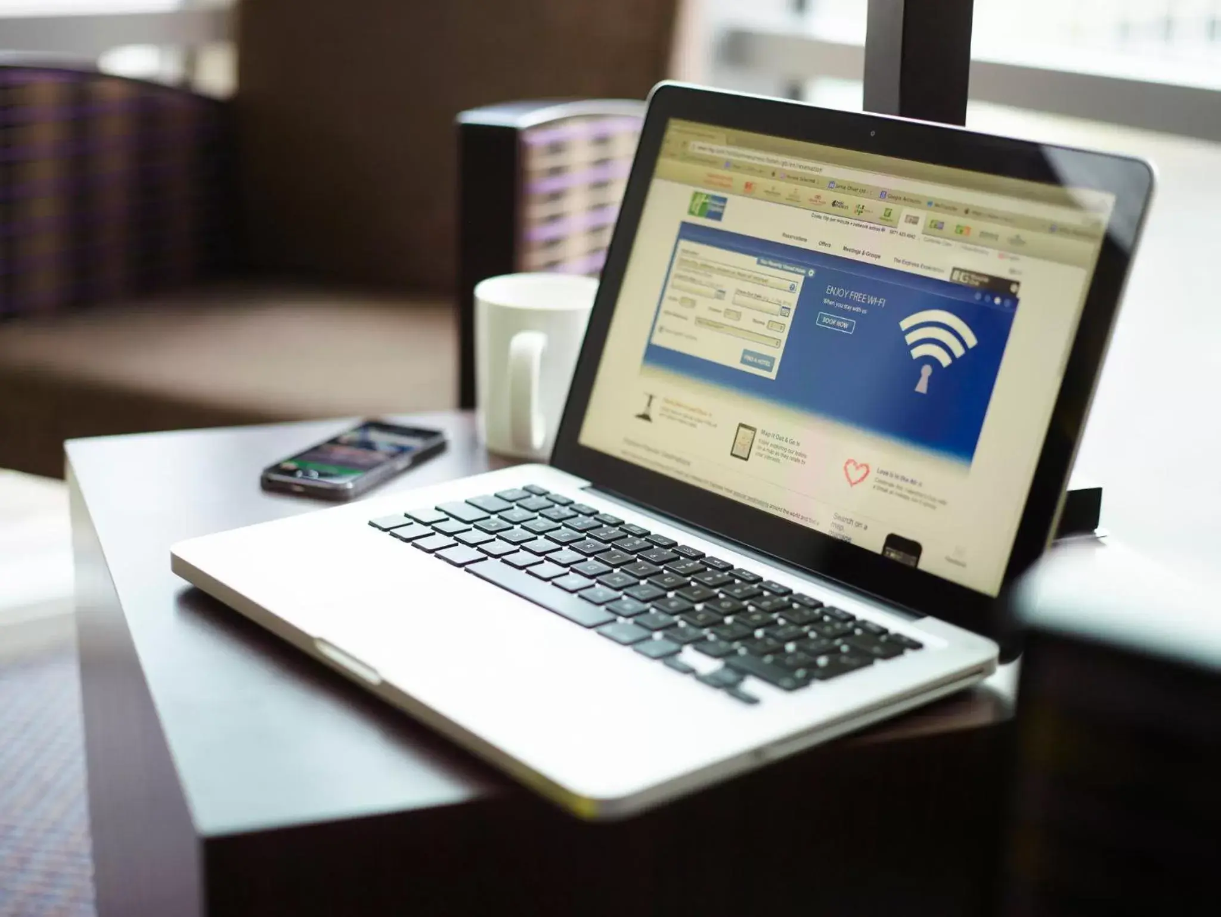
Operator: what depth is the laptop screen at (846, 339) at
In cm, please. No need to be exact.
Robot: 92
